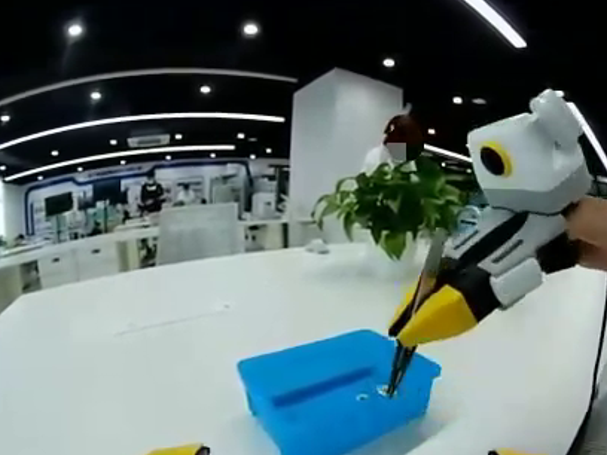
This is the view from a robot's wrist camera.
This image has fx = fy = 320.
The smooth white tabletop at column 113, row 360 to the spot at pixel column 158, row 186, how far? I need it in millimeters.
4905 mm
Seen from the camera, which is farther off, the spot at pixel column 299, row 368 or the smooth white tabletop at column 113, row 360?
The smooth white tabletop at column 113, row 360
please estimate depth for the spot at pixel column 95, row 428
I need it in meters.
0.226 m
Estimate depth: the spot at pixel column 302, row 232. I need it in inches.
126.2 in
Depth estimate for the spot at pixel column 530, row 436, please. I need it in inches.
7.4 in
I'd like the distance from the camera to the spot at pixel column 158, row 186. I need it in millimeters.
4725 mm
